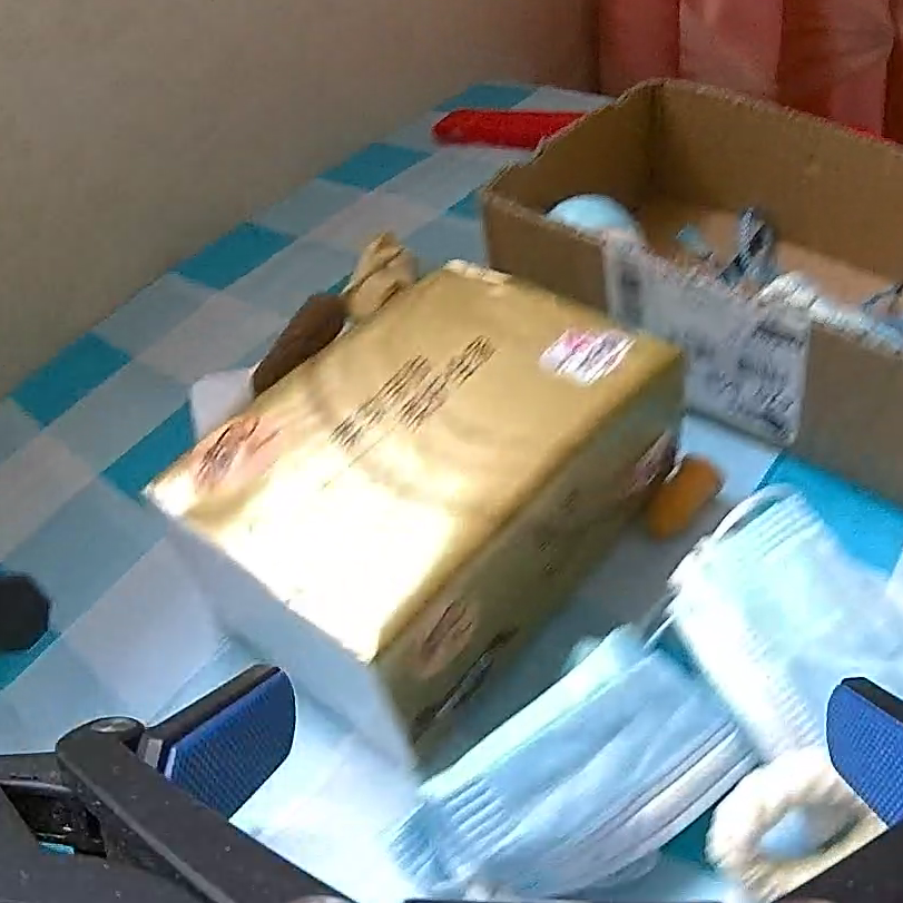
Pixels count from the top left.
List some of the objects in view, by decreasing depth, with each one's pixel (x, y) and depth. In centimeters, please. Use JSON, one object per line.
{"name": "red plastic object", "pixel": [518, 129], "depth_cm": 47.3}
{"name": "beige scrunchie", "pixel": [384, 267], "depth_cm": 34.7}
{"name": "light blue ball", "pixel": [587, 213], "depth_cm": 31.1}
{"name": "small orange object", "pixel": [695, 481], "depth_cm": 26.7}
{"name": "dark brown object", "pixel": [323, 316], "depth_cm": 25.7}
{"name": "cardboard box", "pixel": [386, 523], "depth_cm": 19.8}
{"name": "blue face mask", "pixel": [583, 784], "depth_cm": 18.2}
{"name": "beige scrunchie", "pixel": [806, 778], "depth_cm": 17.9}

